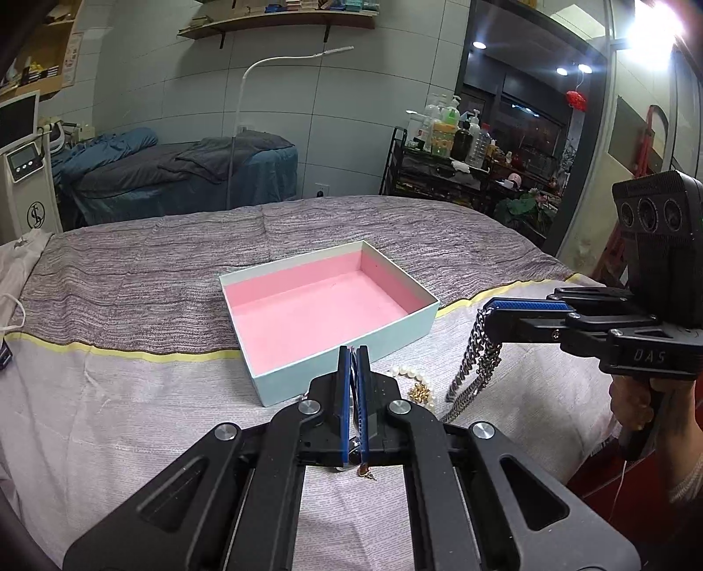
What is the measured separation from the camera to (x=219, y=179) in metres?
0.842

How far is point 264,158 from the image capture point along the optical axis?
92.8 cm

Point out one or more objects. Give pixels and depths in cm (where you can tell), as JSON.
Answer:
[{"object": "grey-purple knit blanket", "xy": [176, 264], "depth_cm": 36.1}, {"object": "dark metal chain necklace", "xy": [477, 365]}, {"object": "pearl strand", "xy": [413, 376]}, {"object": "pale cover", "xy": [110, 417]}]

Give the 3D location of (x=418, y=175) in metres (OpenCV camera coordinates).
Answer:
(0.242, -0.385, 0.891)

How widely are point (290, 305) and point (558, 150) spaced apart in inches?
212.37

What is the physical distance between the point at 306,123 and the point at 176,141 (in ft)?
3.204

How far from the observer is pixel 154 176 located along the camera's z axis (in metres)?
0.819

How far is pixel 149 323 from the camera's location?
25.3 centimetres

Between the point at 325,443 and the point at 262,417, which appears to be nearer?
the point at 325,443

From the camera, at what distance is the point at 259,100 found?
4.084 feet

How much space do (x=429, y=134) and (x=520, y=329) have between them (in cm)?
93.1

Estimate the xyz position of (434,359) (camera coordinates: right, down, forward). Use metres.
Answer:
(0.089, 0.080, 0.268)

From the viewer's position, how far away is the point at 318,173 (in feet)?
4.836

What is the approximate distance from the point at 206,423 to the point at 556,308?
0.852 ft

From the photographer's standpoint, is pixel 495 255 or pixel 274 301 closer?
pixel 274 301

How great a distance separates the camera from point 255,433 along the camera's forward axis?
0.228 ft

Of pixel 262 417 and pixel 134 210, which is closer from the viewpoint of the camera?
pixel 262 417

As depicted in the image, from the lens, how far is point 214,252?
15.63 inches
